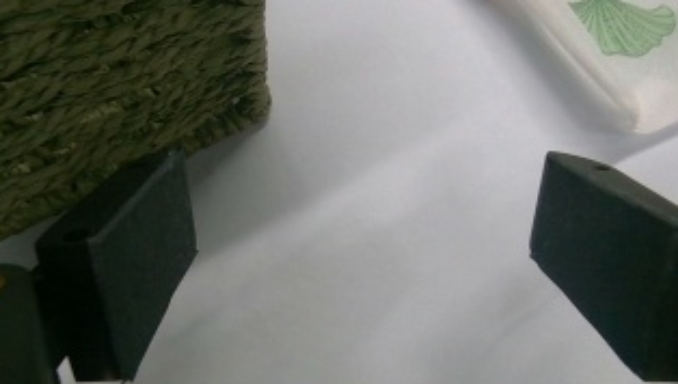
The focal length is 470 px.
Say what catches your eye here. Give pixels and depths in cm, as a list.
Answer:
- green woven basket [37, 70]: 8.9 cm

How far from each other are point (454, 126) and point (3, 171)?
125 mm

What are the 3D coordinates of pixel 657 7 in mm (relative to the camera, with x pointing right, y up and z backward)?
(126, 73, -185)

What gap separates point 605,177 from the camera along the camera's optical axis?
0.087m

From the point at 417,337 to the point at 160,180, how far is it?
0.077 metres

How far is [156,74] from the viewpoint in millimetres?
106

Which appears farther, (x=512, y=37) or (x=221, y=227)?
(x=512, y=37)

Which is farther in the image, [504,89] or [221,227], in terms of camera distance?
[504,89]

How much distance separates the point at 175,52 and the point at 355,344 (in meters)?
0.084

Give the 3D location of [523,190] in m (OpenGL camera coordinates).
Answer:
(0.057, 0.000, -0.145)

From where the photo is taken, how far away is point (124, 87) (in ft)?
0.339

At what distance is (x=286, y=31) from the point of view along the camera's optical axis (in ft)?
0.544

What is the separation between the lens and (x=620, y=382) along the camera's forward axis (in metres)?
0.124

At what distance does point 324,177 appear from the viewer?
0.142 meters

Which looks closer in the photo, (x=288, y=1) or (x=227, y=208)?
(x=227, y=208)

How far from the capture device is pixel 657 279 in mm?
72

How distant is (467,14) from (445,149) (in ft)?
0.202

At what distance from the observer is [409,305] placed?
127 mm
